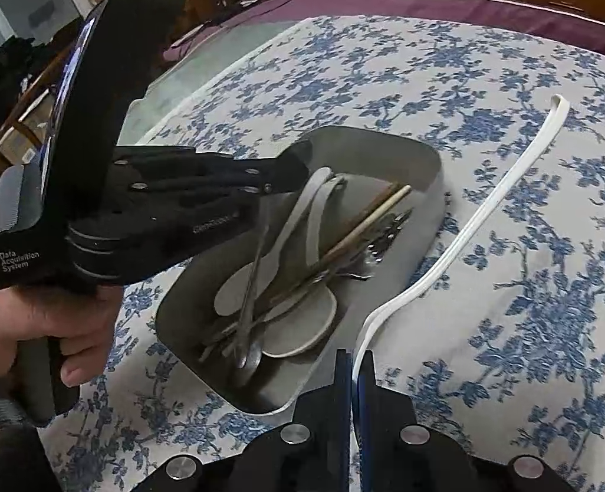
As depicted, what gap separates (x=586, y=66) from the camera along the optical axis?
0.33 metres

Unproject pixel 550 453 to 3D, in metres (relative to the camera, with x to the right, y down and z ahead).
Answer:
(0.137, 0.117, 0.144)

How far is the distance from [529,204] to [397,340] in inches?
5.97

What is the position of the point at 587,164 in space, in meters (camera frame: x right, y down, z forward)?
(0.250, -0.080, 0.246)

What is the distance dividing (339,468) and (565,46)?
0.59m

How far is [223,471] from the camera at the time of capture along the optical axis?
0.07 m

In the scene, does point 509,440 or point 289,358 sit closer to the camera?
point 509,440

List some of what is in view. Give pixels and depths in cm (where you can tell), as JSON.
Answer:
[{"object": "metal spoon", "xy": [248, 300], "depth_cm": 27.2}, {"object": "white plastic fork", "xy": [480, 217]}, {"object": "metal tray", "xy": [415, 158]}]

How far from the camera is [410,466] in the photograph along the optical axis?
0.07m

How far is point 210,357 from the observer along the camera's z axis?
0.26 metres

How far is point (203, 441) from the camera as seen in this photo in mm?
222

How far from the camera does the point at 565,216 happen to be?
22.6 centimetres

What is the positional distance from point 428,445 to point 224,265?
246 millimetres

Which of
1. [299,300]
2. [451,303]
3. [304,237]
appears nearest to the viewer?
[451,303]

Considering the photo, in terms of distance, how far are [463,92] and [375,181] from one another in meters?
0.17

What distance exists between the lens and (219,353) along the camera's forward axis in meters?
0.26

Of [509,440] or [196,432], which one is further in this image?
[196,432]

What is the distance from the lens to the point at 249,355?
24.7 cm
